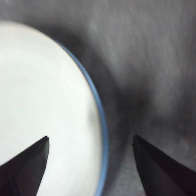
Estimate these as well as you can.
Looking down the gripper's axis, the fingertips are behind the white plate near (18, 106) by 7.1 centimetres.
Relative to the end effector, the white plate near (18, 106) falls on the left.
